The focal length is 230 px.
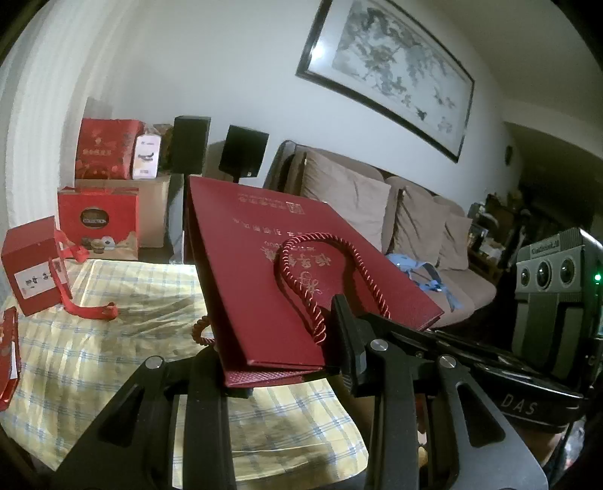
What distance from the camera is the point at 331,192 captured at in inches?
42.43

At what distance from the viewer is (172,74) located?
789 mm

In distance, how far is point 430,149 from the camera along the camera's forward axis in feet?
5.195

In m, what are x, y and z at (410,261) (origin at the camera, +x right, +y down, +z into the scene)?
(0.586, 0.101, 1.134)

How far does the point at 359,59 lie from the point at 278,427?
64.85 inches

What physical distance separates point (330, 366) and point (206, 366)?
0.047 meters

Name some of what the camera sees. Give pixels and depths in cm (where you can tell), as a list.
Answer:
- yellow plaid cloth [113,339]: 23.4 cm
- flat dark red gift bag [264,271]: 11.0 cm
- sofa [377,211]: 122.4 cm
- twisted red cord handle [306,300]

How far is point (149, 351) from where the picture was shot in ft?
0.818

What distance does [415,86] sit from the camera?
128.0 centimetres

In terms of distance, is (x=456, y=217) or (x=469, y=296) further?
(x=456, y=217)

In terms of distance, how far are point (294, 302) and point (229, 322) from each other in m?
0.034

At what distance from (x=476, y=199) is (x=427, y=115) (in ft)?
4.837

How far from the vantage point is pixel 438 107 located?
143.1cm

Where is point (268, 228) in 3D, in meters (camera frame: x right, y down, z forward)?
(-0.020, -0.009, 0.149)

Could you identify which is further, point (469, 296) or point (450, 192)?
point (450, 192)

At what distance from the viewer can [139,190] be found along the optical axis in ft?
2.113

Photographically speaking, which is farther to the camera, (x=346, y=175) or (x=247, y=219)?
(x=346, y=175)

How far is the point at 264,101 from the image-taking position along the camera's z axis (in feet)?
3.407
